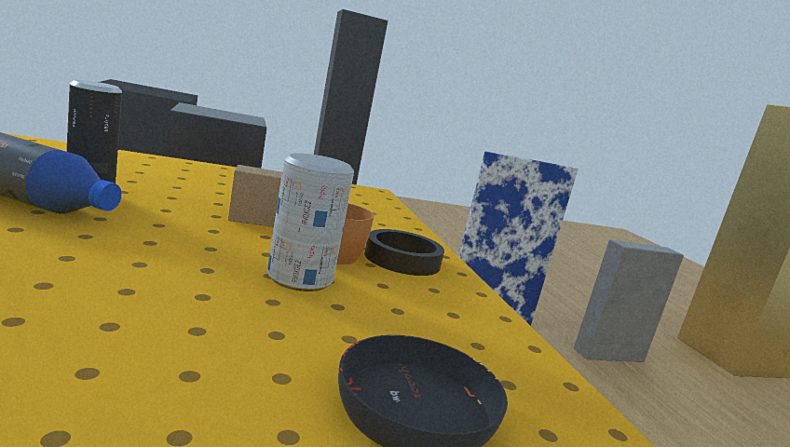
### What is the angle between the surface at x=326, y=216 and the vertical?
0 deg

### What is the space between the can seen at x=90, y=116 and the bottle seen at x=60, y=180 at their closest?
1.1cm

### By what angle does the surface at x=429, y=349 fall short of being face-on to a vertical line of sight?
82 deg

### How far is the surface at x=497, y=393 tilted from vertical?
8 deg

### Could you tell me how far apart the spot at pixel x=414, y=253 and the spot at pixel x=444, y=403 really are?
25.8cm

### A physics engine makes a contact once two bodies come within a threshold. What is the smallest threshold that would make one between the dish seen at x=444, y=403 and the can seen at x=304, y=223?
12.4cm

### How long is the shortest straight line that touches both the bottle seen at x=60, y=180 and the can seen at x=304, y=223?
18.1cm

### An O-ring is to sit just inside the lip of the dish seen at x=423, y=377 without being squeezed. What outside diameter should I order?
11.0cm

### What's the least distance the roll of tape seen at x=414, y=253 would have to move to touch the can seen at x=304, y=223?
8.1cm

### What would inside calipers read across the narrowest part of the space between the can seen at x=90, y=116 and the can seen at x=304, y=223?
25.4cm

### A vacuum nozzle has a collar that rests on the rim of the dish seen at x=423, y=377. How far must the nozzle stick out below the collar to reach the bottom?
2.1cm

